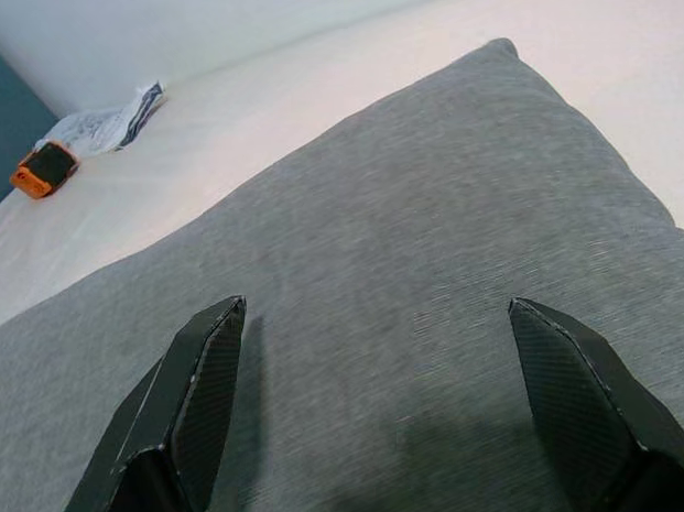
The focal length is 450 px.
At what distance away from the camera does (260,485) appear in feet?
0.320

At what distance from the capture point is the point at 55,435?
126 mm

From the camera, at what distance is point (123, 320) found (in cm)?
13.8

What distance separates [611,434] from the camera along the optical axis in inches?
2.78

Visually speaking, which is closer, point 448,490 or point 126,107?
point 448,490

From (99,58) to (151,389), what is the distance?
971mm

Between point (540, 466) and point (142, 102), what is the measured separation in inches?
35.98

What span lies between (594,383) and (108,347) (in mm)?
128

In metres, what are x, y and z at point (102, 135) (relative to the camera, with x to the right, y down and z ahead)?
(-0.445, -0.224, 0.825)

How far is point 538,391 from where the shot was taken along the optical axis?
3.71 inches

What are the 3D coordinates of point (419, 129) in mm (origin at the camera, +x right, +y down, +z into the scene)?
(29, -48, 168)

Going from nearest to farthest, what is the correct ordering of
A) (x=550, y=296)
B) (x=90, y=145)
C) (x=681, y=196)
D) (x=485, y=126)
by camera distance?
(x=550, y=296)
(x=485, y=126)
(x=681, y=196)
(x=90, y=145)

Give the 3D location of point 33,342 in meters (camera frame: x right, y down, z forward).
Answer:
(-0.109, 0.031, 0.158)

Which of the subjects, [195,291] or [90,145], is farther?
[90,145]

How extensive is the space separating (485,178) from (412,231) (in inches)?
1.30

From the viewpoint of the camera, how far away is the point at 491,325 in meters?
0.106

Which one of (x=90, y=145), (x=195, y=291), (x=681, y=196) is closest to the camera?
(x=195, y=291)

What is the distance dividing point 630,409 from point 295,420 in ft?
0.221

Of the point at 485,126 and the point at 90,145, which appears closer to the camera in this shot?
the point at 485,126

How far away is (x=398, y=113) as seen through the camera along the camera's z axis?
0.178 meters

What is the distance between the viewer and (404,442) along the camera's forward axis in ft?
0.310

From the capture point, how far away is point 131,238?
0.478 m
